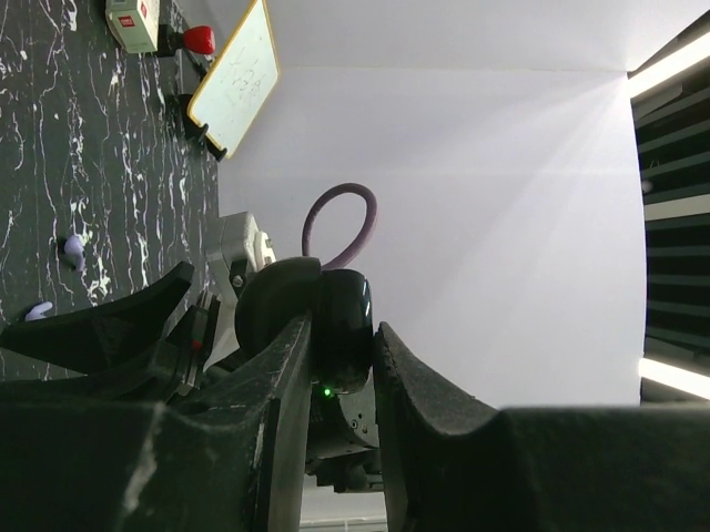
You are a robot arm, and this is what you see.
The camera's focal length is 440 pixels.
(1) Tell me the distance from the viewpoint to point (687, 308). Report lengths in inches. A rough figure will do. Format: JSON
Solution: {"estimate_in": 89}
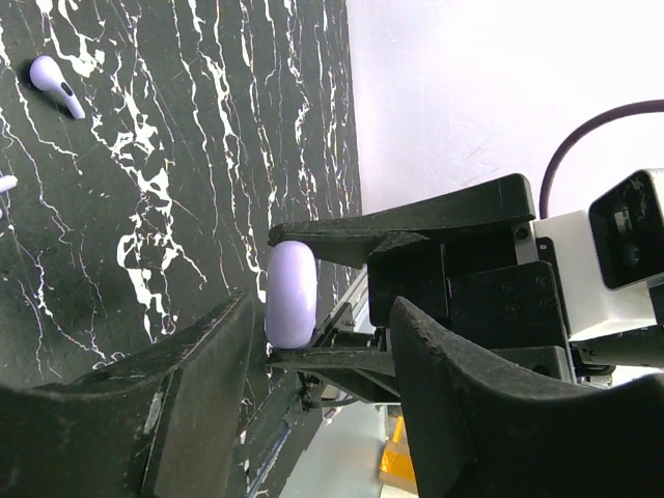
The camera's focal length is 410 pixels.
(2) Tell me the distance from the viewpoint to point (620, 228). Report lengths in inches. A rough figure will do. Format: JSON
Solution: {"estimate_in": 7}
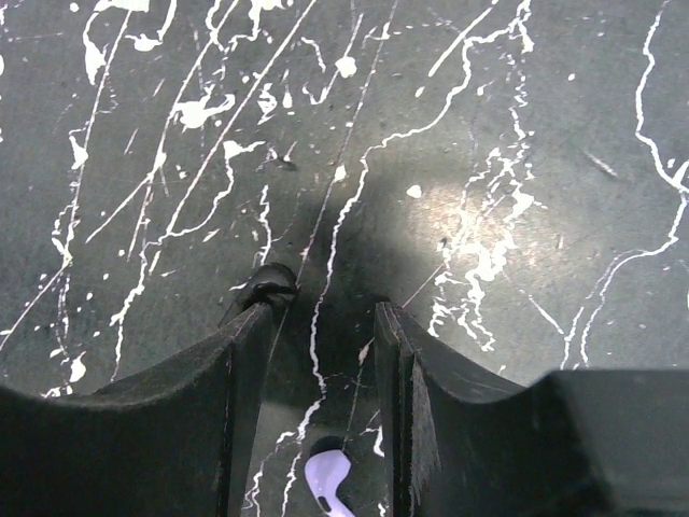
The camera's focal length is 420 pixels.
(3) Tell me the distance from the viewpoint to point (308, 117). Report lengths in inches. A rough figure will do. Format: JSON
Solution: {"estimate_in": 6}
